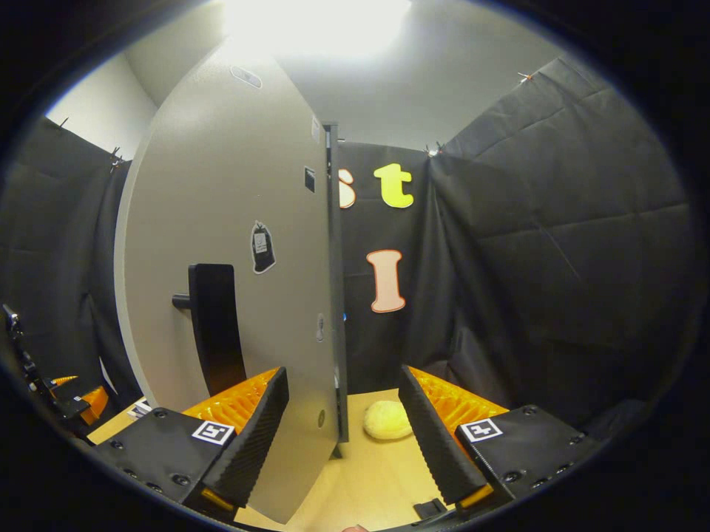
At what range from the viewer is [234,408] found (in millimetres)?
81

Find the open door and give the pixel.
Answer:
(237,258)

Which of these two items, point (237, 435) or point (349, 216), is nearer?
point (237, 435)

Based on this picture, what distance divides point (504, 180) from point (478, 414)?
2.774ft

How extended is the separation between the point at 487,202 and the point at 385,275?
54.5 cm

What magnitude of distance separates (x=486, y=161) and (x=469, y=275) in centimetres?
52.5

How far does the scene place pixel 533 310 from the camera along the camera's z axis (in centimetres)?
57.0

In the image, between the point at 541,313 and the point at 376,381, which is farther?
the point at 376,381

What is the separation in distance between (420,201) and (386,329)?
0.71m

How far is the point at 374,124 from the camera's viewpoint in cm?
109.7

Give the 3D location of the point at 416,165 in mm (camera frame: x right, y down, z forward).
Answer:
(332, -607, 1137)

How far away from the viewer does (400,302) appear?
3.323 ft

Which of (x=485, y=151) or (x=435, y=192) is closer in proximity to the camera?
(x=485, y=151)

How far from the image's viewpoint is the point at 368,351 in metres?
0.96

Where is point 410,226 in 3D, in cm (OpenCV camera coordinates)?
(25.8, -20.9, 107.1)

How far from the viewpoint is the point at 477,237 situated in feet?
2.72

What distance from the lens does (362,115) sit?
3.519ft

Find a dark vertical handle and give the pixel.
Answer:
[214,325]

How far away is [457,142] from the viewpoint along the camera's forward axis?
881 mm
